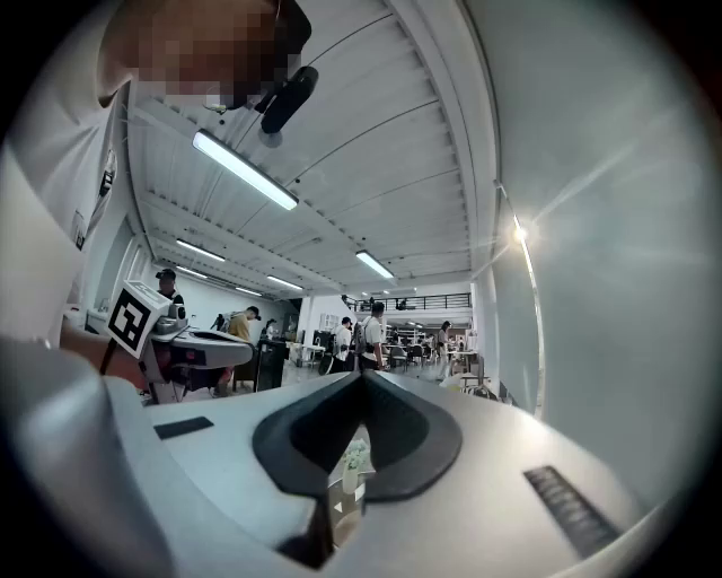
The camera is separated from point column 518, row 273 by 1.17 meters.
From the camera's viewpoint, the farther of point column 272, row 201 and point column 476, row 276 is point column 476, row 276.
Measured from the camera, point column 323, row 222 is 2.45 meters away.
The camera sees point column 422, row 145 at a depth of 1.25 meters.
In camera coordinates, point column 364, row 276 has a depth of 4.59 meters.
The camera's distance to point column 226, row 230 comes out to 2.80 meters.
Taking depth into account, point column 272, row 201 and point column 422, row 145 are 2.02 meters apart.
